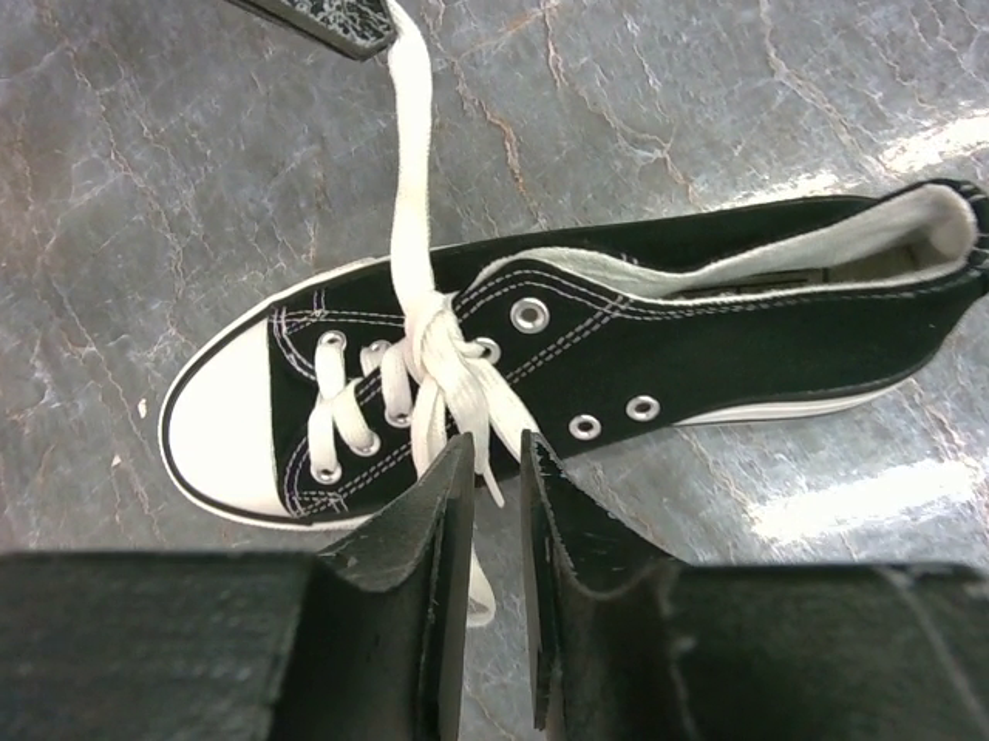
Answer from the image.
Should the hand be moved left or right to match up with the shoe near (795, 307)?
right

